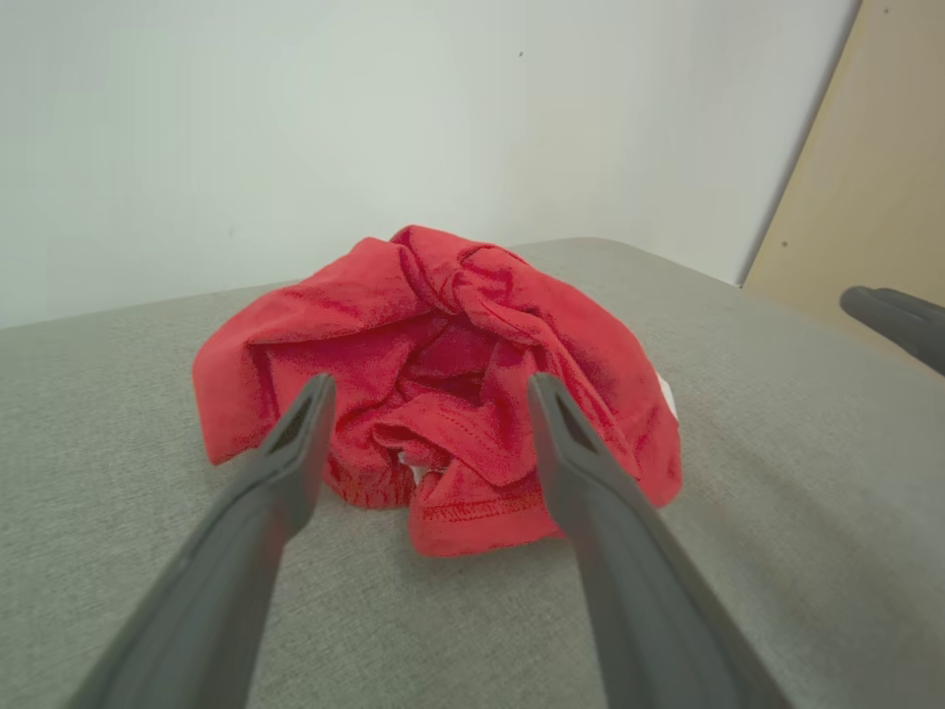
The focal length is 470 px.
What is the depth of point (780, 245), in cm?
102.3
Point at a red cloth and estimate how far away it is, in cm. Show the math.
Location: (430, 318)
Opposite edges: (401, 505), (510, 254)
Size in the image = sqrt((510 - 401)^2 + (505 - 254)^2) = 274 px
True size: about 11.9 cm
Distance = focal length * true size / size in the image = 470 * 11.9 / 274 = 20.4 cm
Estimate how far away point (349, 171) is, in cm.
57.4
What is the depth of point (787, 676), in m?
0.181
